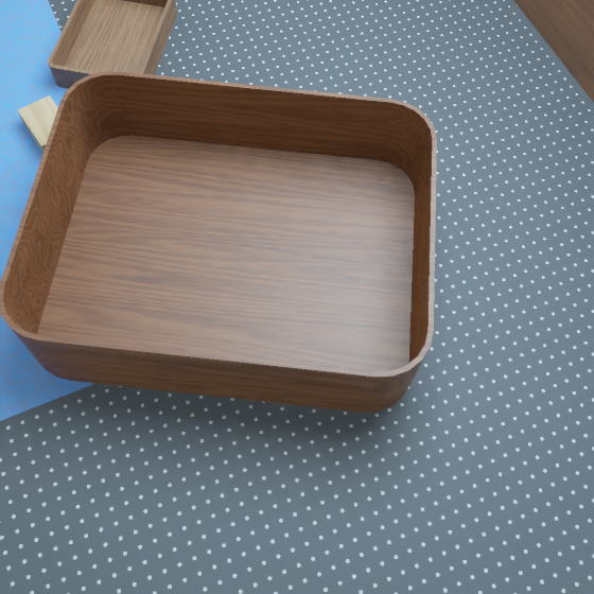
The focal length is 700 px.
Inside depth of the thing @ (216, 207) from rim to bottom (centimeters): 7.3
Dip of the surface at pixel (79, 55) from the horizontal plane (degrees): 0
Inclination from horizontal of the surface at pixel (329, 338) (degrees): 0
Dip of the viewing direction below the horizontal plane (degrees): 64
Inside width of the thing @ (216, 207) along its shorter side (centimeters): 22.2
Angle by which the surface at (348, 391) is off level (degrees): 90
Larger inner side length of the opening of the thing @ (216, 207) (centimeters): 28.0
